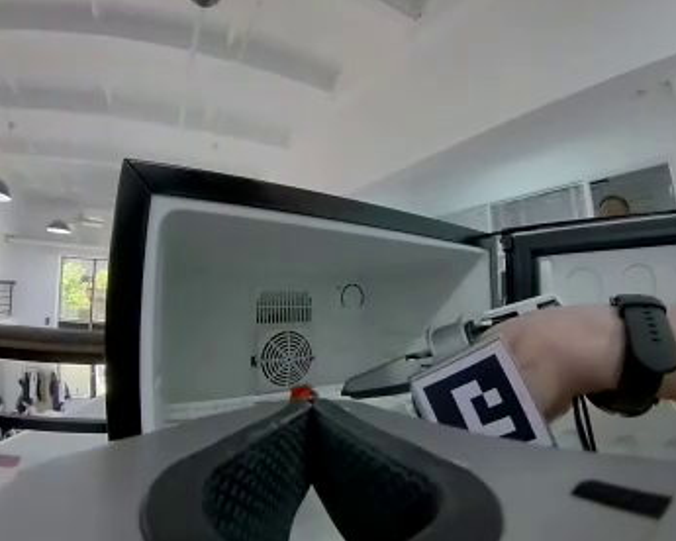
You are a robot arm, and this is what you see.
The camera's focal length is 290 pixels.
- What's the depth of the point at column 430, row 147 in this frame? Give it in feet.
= 7.0
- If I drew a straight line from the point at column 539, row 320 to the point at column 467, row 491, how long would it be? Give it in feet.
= 0.5
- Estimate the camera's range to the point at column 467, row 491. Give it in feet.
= 0.2
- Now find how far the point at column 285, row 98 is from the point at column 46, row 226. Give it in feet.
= 15.5
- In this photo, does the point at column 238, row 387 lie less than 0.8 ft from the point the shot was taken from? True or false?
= false
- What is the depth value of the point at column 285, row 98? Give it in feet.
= 10.9
